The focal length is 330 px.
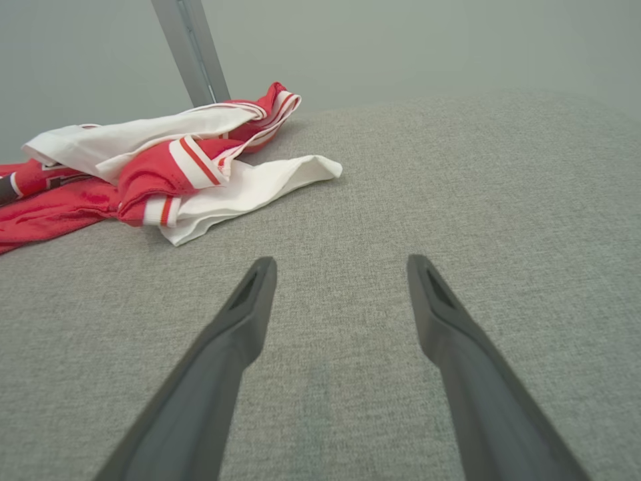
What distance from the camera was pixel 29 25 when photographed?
0.452 meters

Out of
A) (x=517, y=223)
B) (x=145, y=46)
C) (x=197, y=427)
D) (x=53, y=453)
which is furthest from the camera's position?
(x=145, y=46)

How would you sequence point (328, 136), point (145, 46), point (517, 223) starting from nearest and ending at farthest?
point (517, 223)
point (328, 136)
point (145, 46)

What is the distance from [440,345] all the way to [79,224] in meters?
0.241

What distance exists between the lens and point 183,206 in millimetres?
200

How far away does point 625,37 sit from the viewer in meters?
0.519

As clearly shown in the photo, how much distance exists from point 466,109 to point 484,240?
6.72 inches

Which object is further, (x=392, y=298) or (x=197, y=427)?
(x=392, y=298)

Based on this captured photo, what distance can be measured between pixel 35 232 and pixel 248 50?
0.437 m

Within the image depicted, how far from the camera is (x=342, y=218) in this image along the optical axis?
7.98 inches

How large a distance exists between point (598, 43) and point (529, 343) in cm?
66.9

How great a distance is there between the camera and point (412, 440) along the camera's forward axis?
0.119m

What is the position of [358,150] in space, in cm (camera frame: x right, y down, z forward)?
(3.0, -7.1, 25.7)

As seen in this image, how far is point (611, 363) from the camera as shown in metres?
0.128

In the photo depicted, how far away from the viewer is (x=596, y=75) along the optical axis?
564 millimetres

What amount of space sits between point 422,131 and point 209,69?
1.401 feet

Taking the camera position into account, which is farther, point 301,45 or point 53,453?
point 301,45

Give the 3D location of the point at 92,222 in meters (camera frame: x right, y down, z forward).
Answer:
(-0.156, -0.012, 0.224)

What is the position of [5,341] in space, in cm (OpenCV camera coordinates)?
(-16.2, 5.2, 16.5)

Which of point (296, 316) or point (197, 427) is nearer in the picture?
point (197, 427)

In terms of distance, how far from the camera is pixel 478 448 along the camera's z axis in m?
0.061

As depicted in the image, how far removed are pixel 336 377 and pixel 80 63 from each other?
24.43 inches

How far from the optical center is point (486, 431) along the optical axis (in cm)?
5.9
